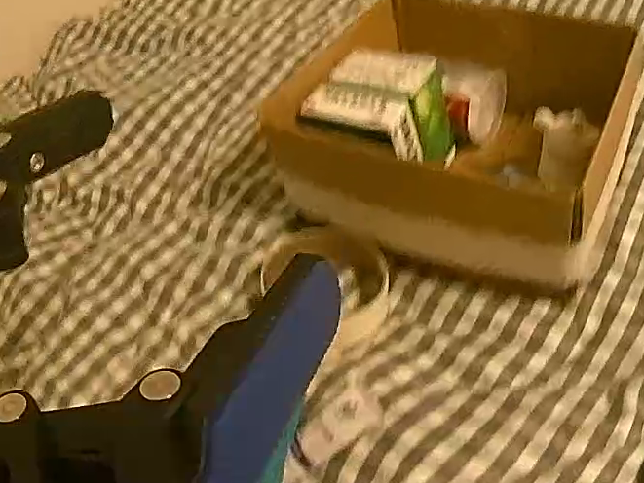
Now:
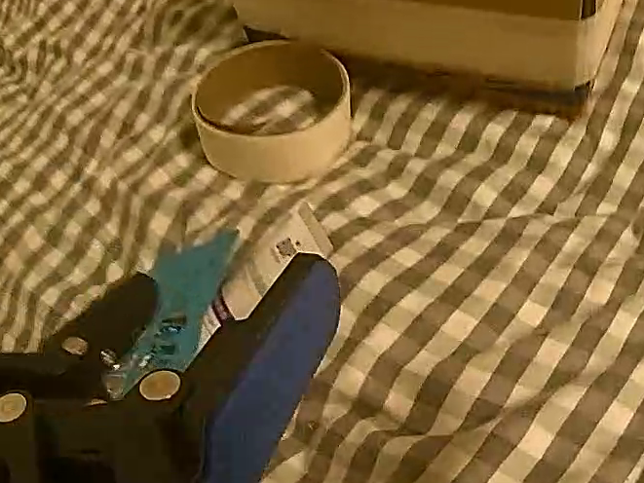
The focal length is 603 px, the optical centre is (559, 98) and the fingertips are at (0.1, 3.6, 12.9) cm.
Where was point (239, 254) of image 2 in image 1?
[307, 407]
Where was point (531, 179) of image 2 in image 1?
[529, 357]
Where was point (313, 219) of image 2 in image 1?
[364, 386]
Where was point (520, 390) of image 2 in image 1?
out of view
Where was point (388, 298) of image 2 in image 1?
[423, 448]
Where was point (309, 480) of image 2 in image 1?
out of view
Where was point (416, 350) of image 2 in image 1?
out of view
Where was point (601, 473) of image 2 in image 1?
out of view
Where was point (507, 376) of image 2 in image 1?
out of view
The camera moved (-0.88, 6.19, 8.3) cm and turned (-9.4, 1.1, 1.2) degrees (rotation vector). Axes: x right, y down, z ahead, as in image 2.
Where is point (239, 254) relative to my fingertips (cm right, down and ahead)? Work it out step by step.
Same point in image 1: (307, 407)
Lens distortion: too large to triangulate
Depth by eye ≈ 22.3 cm
Right of the camera ≈ -13.5 cm
Down from the camera ≈ 6.6 cm
From the fingertips = (right, down, depth) - fingertips = (-13.5, 6.6, 22.3) - (0.1, 3.6, 12.9) = (-13.6, 3.0, 9.4) cm
Would the fingertips close on that exact spot? no
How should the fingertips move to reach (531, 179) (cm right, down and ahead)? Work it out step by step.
Same point in image 1: (529, 357)
Lens distortion: too large to triangulate
Depth by eye ≈ 28.5 cm
Right of the camera = (x - centre x) × depth / focal length = (531 - 559) × 28.5 / 603 = -1.3 cm
Down from the camera = (y - centre y) × depth / focal length = (179 - 98) × 28.5 / 603 = 3.8 cm
From the fingertips = (right, down, depth) - fingertips = (-1.3, 3.8, 28.5) - (0.1, 3.6, 12.9) = (-1.4, 0.2, 15.6) cm
Would the fingertips close on that exact spot? no
